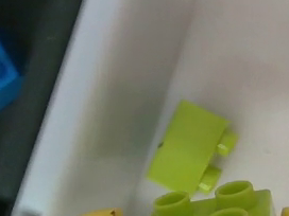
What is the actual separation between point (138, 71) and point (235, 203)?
58 mm

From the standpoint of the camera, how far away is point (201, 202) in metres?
0.106

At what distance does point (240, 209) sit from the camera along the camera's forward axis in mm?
89

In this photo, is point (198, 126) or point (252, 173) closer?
point (198, 126)

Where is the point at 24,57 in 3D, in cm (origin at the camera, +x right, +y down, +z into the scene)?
(-5.5, -2.4, 19.9)

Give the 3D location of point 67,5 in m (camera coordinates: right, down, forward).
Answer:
(-0.021, -0.028, 0.117)

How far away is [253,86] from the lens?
17.3 centimetres

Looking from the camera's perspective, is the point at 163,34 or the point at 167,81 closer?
the point at 163,34

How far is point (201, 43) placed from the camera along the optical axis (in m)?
0.179

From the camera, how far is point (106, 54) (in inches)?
4.47

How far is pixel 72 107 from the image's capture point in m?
0.114

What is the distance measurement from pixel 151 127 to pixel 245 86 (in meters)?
0.043

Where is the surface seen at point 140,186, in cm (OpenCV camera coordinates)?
(-0.1, 3.3, 17.9)

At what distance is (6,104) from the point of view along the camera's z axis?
0.201 m

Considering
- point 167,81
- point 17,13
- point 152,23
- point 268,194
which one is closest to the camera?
point 268,194

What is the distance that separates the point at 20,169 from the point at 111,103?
0.099 ft

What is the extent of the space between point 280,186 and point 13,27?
0.143 m

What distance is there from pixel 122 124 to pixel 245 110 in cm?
6.0

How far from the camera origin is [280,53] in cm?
17.1

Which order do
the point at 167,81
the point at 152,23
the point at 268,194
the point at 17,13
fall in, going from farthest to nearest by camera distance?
the point at 17,13 > the point at 167,81 > the point at 152,23 > the point at 268,194

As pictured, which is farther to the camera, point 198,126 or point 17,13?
point 17,13

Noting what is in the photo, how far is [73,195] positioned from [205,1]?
101 mm

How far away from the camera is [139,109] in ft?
0.496
